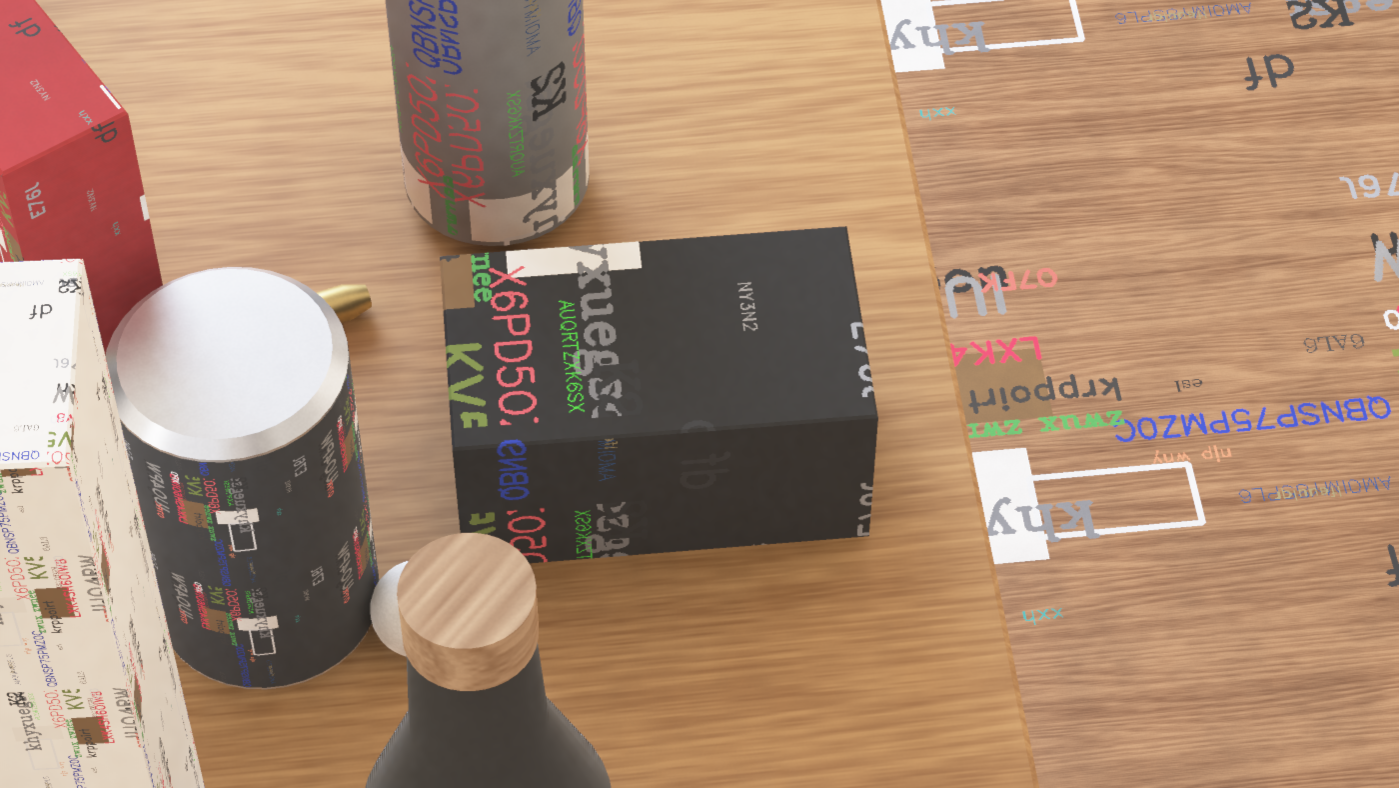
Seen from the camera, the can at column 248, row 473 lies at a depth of 87 cm.
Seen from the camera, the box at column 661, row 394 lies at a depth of 95 cm.
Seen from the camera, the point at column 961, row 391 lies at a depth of 197 cm.
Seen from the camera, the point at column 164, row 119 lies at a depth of 110 cm.
